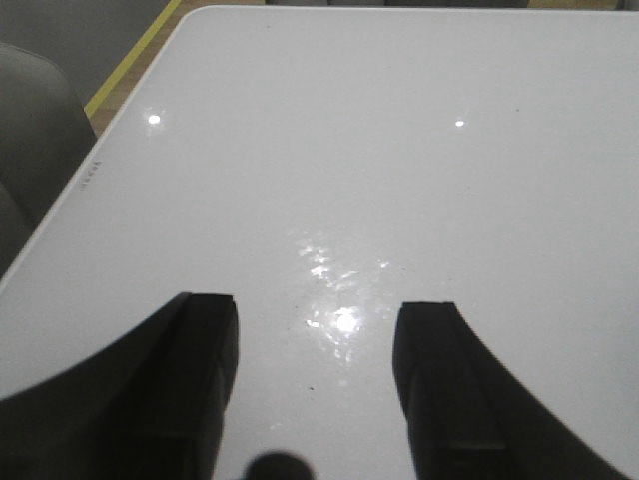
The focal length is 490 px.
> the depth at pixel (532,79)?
In camera coordinates, pixel (532,79) has a depth of 23.8 inches.
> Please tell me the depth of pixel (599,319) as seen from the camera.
Pixel (599,319) lies at roughly 15.1 inches from the camera.
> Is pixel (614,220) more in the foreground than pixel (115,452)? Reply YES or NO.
NO
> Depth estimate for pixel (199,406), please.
Pixel (199,406) appears at a camera distance of 3.2 inches.
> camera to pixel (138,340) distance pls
The depth at pixel (138,340) is 3.6 inches.
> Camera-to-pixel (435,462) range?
Pixel (435,462) lies at roughly 3.0 inches from the camera.
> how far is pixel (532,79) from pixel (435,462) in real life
From pixel (435,462) to pixel (532,79) it is 24.3 inches.
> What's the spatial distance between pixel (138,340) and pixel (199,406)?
From pixel (138,340) to pixel (199,406) it is 0.7 inches.
